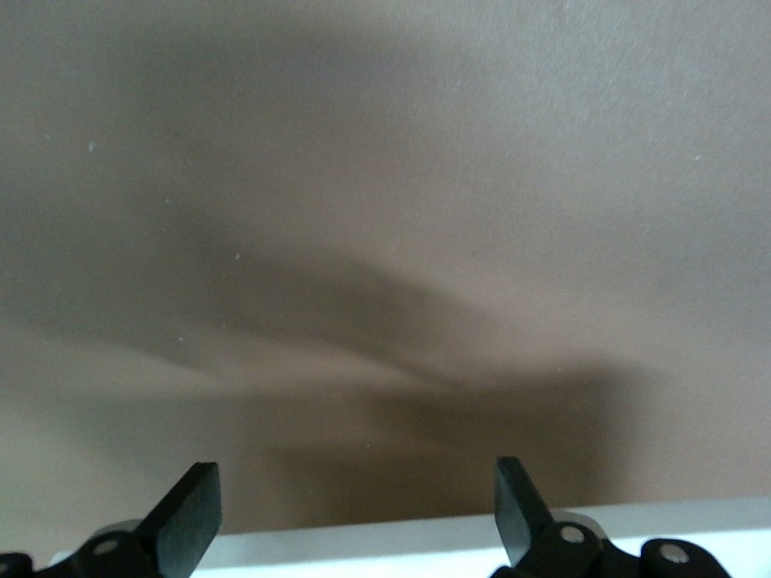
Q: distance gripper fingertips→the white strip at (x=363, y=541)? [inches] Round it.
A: 1 in in a straight line.
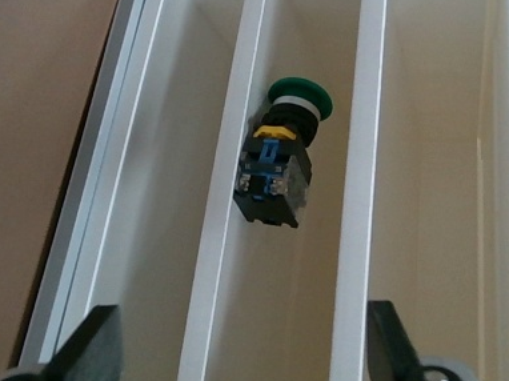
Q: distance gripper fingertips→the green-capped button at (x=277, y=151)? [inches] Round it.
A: 4 in in a straight line.
